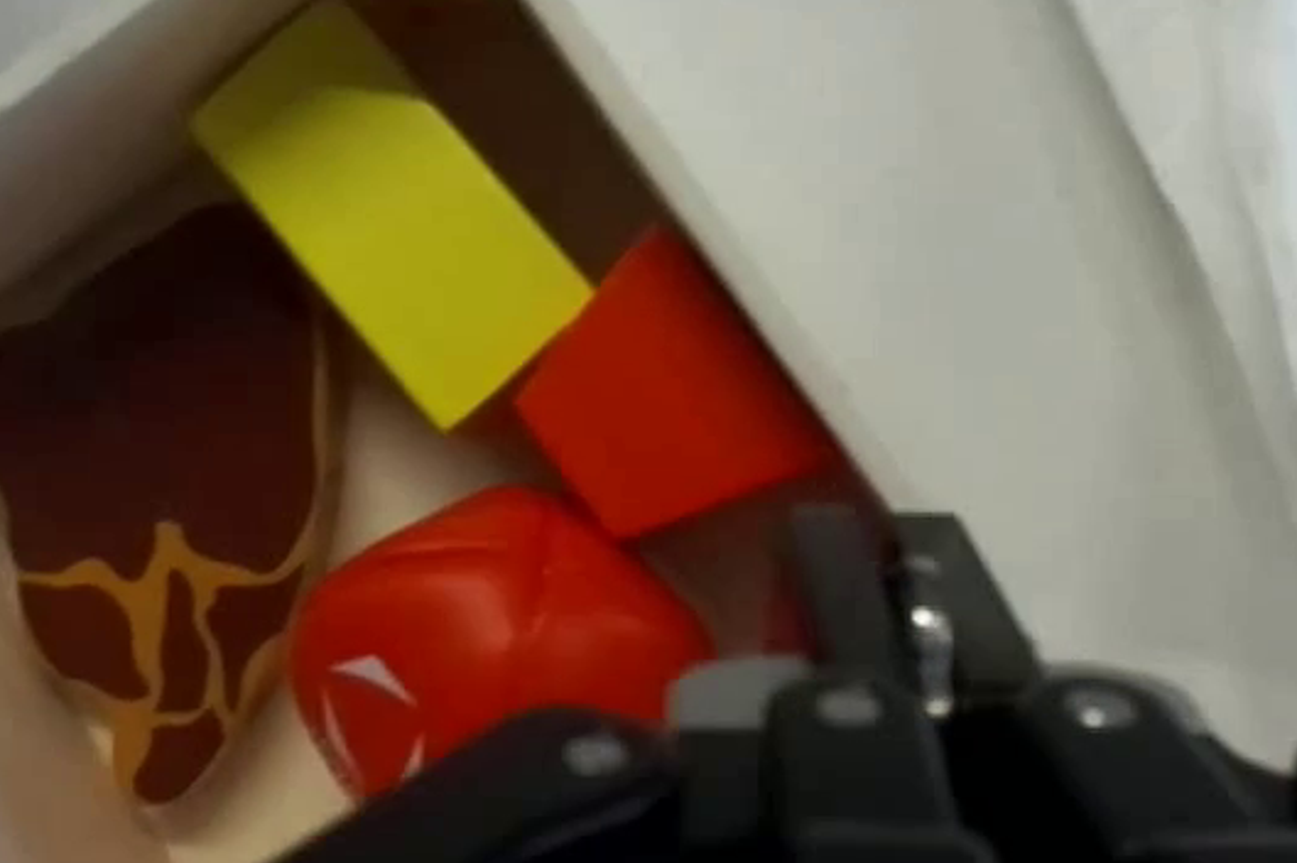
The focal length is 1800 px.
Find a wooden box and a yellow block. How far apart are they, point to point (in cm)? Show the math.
Wooden box: pixel (38, 175), depth ≈ 25.7 cm
Yellow block: pixel (332, 138), depth ≈ 25.7 cm
Offset in the image plane ≈ 4.2 cm
Depth offset = 25.7 - 25.7 = 0.0 cm
Distance = sqrt(offset in the image plane^2 + depth offset^2) = sqrt(4.2^2 + 0.0^2) = 4.2 cm
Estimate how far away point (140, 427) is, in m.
0.280
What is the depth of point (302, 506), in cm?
27.5
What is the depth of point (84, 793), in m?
0.274
